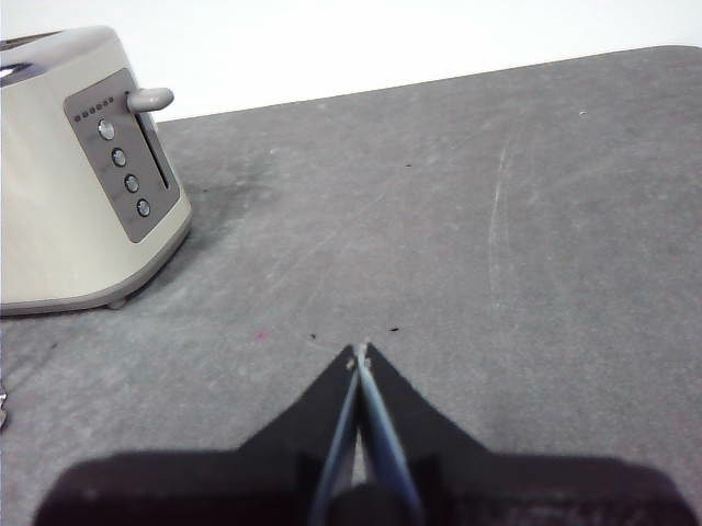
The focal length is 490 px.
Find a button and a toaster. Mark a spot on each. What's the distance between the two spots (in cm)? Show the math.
Button: pixel (105, 130), depth ≈ 34.3 cm
Toaster: pixel (95, 205), depth ≈ 33.9 cm
Difference in the image plane ≈ 5.2 cm
Depth difference = 34.3 - 33.9 = 0.4 cm
Distance = √(difference in the image plane² + depth difference²) = √(5.2² + 0.4²) = 5.2 cm
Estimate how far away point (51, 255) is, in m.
0.340
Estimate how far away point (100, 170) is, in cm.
33.9
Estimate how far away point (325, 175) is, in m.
0.518
